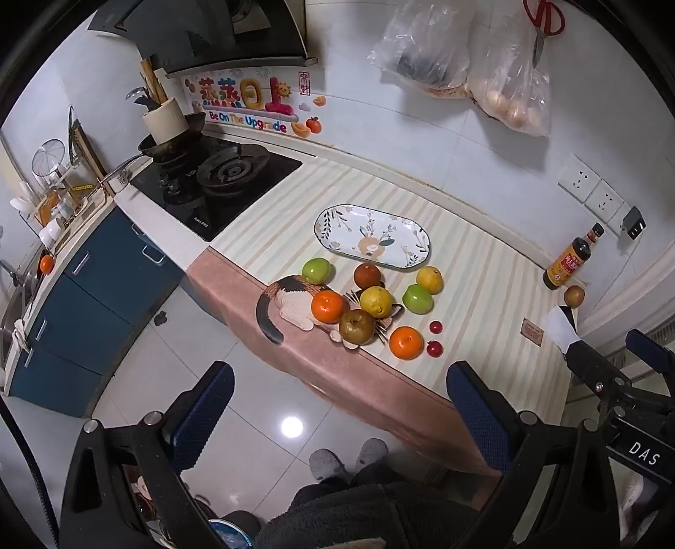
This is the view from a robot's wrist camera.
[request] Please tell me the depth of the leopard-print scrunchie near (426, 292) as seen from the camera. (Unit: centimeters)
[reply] No leopard-print scrunchie in view, so I can't say.
[request] Where in the image can you see a striped cloth?
[reply] (485, 270)
